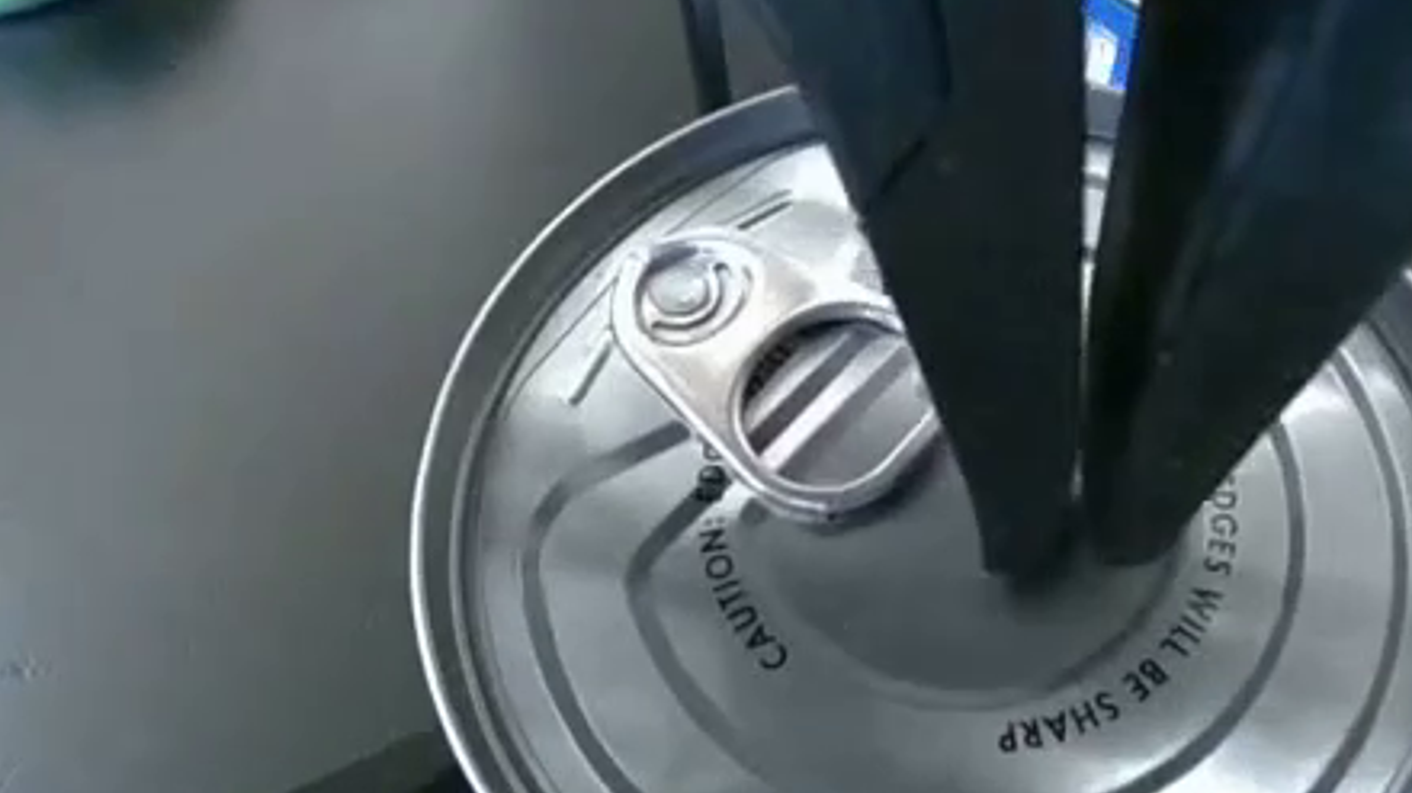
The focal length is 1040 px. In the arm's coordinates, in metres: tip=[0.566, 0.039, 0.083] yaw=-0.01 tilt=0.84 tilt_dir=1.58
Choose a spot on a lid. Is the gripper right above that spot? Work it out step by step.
Lid: pixel (1105, 656)
Going straight down, the gripper lands at: (948, 730)
Offset right in the picture ≈ 0.011 m
Offset up in the picture ≈ -0.003 m
Picture right, in the arm's axes = (cos(yaw), sin(yaw)) = (cos(-0.01), sin(-0.01)) = (1.000, -0.010)
Picture up, in the arm's axes = (-sin(yaw), cos(yaw)) = (0.010, 1.000)
Move = offset right × picture right + offset up × picture up = 0.011 × (1.000, -0.010) + (-0.003) × (0.010, 1.000) = (0.011, -0.003) m
Target = tip + move = (0.566, 0.039) + (0.011, -0.003) = (0.577, 0.036) m
Distance to move = √(0.011² + (-0.003)²) = 0.011 m
Lined up (within 0.02 m)? 0.011 < 0.02, so yes
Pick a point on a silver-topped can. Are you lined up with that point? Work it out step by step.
Silver-topped can: pixel (778, 762)
Going straight down, the gripper lands at: (948, 730)
Offset right in the picture ≈ -0.015 m
Offset up in the picture ≈ -0.011 m
Picture right, in the arm's axes = (cos(yaw), sin(yaw)) = (cos(-0.01), sin(-0.01)) = (1.000, -0.010)
Picture up, in the arm's axes = (-sin(yaw), cos(yaw)) = (0.010, 1.000)
Move = offset right × picture right + offset up × picture up = -0.015 × (1.000, -0.010) + (-0.011) × (0.010, 1.000) = (-0.015, -0.011) m
Target = tip + move = (0.566, 0.039) + (-0.015, -0.011) = (0.551, 0.028) m
Distance to move = √((-0.015)² + (-0.011)²) = 0.019 m
Lined up (within 0.02 m)? 0.019 < 0.02, so yes
